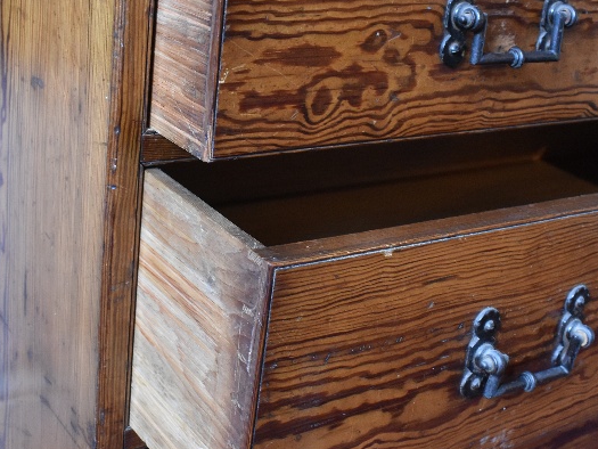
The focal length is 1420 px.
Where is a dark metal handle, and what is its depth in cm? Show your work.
Location: (476, 22)
Edge pixels: (443, 27), (576, 16)
Span in the image = √((576 − 443)² + (27 − 16)²) = 133 px
Physical span ≈ 10.8 cm
Distance from the camera = focal length × physical span ÷ span in the image = 1420 × 10.8 ÷ 133 = 115.3 cm
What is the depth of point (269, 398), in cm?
105.8
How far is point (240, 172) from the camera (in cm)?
152.0
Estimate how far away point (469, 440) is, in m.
1.212
